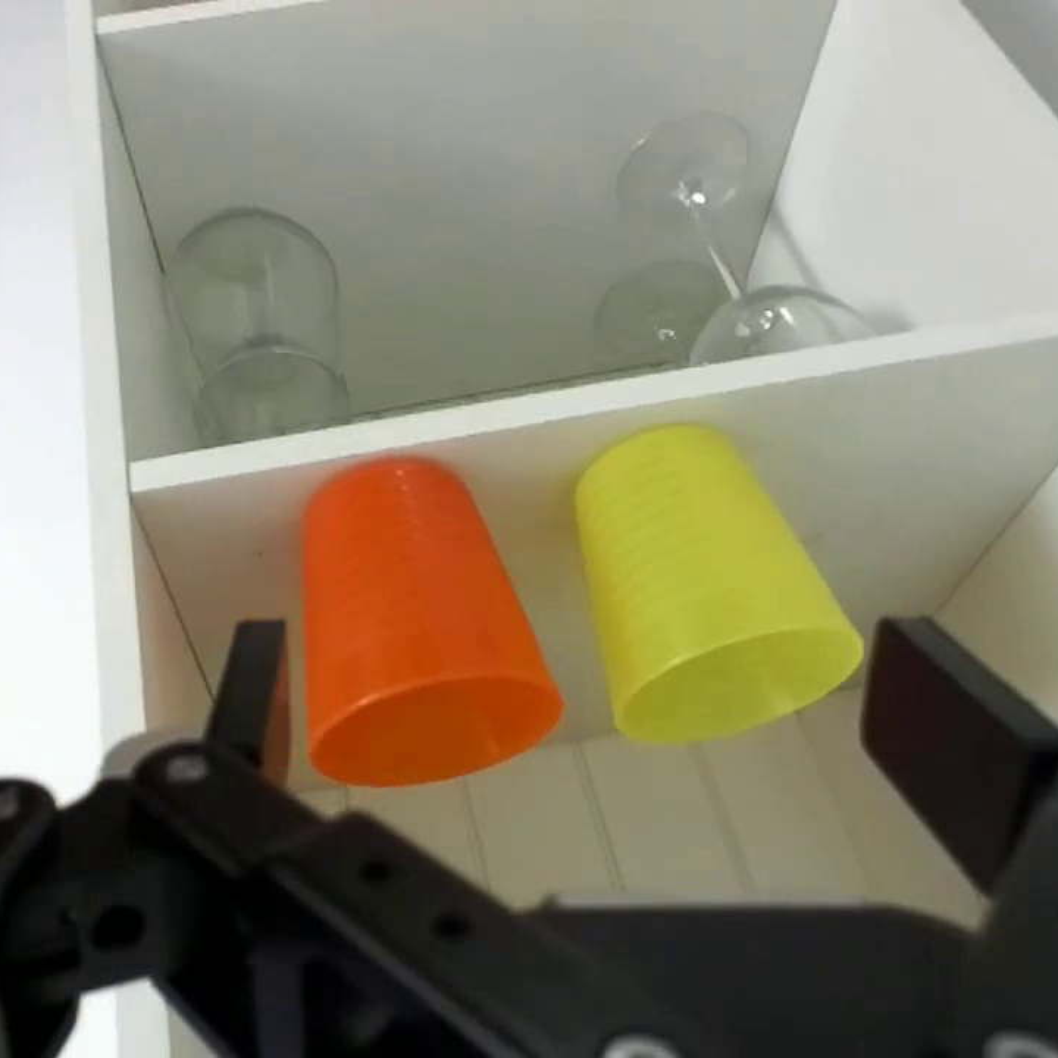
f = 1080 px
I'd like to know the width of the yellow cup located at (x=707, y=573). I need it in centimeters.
Looks like 6.8 cm.
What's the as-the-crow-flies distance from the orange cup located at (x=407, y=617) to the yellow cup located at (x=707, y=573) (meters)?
I get 0.093 m.
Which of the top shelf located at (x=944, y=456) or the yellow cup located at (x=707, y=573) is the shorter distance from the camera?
It's the yellow cup.
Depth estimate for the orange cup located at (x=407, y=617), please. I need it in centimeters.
Roughly 30.9 cm.
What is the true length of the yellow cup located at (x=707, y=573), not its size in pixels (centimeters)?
Somewhere around 10.3 cm.
